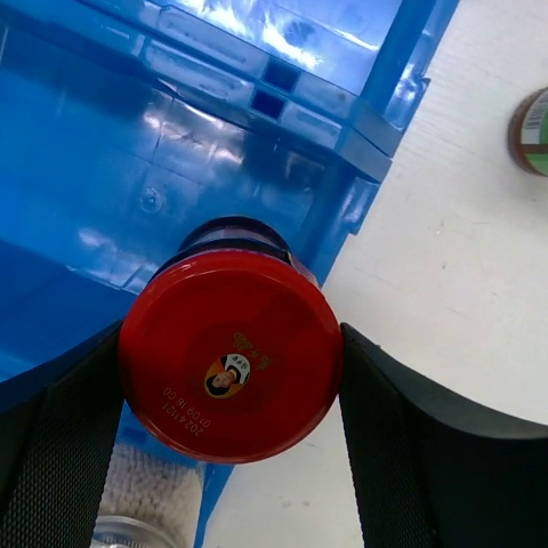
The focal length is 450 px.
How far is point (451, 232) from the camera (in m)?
0.286
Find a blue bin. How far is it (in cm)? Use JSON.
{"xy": [55, 166], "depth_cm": 27.4}
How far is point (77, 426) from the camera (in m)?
0.098
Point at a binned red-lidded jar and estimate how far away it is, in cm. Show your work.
Position in the image: (231, 341)
Edges: (152, 279), (318, 422)
Apparent size = √((318 − 152)² + (422 − 279)²) = 219 px
Real size ≈ 6.4 cm
Depth = focal length × real size / apparent size = 450 × 6.4 / 219 = 13.2 cm
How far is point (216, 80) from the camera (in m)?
0.160
